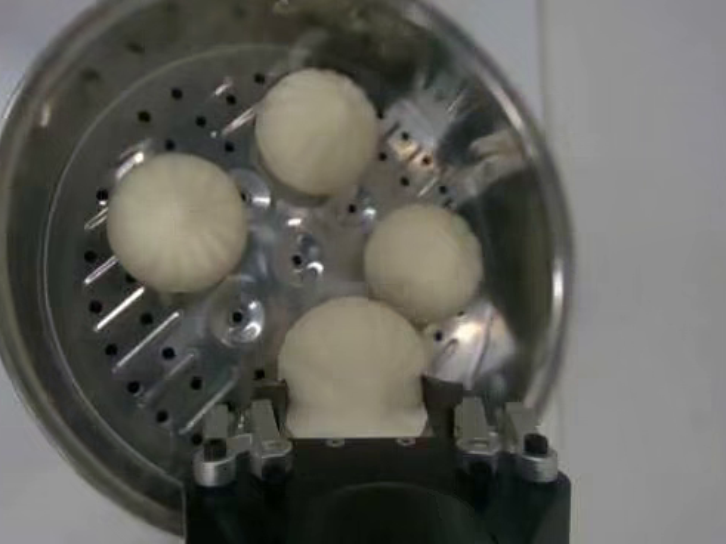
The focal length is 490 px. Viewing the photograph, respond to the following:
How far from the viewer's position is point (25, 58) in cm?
40.5

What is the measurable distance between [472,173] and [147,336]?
22.6 centimetres

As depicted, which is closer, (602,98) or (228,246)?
(228,246)

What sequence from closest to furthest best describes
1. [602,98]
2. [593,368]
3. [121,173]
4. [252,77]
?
[121,173]
[252,77]
[593,368]
[602,98]

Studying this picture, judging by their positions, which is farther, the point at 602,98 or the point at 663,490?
the point at 602,98

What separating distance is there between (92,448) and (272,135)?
0.171 meters

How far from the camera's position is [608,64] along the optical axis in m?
0.616

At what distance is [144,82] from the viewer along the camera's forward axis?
0.923 ft

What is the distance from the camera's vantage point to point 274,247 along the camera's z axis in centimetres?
29.5

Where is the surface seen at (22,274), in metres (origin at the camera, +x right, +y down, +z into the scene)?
(-0.156, 0.001, 0.213)

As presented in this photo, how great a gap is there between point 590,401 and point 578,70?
38.0 centimetres

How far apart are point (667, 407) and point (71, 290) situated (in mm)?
617

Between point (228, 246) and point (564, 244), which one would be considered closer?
point (228, 246)

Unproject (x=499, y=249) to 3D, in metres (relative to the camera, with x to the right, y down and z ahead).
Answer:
(0.086, -0.015, 0.317)

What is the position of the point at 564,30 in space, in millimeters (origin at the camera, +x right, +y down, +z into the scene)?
(239, -288, 596)

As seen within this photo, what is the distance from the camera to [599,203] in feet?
1.895

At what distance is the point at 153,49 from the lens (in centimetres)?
26.5

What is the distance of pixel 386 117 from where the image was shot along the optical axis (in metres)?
0.329

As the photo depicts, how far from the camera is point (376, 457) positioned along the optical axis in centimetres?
15.8

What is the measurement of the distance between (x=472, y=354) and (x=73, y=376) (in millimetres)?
230

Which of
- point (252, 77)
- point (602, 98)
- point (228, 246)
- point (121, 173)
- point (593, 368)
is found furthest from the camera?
point (602, 98)

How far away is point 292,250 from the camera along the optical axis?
11.73 inches

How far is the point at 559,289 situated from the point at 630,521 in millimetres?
402
